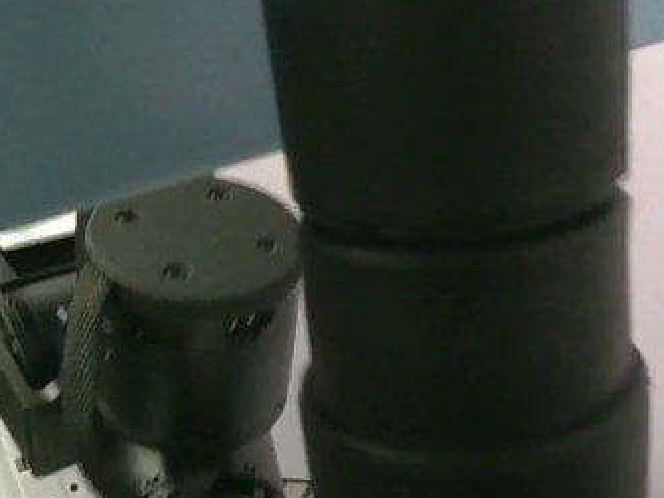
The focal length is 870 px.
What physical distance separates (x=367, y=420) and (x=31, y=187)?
0.039m

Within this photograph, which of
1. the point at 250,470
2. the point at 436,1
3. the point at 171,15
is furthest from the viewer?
the point at 250,470

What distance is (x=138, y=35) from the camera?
8.6 cm

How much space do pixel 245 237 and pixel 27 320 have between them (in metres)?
0.105

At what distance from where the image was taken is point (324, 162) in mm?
67

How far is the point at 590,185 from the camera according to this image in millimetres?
66

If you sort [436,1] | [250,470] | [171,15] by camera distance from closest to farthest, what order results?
[436,1], [171,15], [250,470]

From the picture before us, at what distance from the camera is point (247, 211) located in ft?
0.794

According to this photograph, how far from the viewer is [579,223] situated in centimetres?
6.5

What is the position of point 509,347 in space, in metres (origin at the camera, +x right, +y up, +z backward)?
(0.014, -0.008, -0.066)

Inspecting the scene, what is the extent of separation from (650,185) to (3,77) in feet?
2.033

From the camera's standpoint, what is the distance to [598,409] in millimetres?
70

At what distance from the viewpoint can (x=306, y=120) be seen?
0.067m

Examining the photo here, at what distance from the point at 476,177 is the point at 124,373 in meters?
0.184

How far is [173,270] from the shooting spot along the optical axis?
223mm

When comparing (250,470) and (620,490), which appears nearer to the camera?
(620,490)

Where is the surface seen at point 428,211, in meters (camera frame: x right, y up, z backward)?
(0.007, 0.003, -0.064)

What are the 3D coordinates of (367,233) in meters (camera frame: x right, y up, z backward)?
(0.003, 0.001, -0.067)

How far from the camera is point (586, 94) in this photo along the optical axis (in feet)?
0.209

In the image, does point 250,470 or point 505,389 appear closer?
point 505,389

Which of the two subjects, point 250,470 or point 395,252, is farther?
point 250,470

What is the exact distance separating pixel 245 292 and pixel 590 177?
0.156 meters
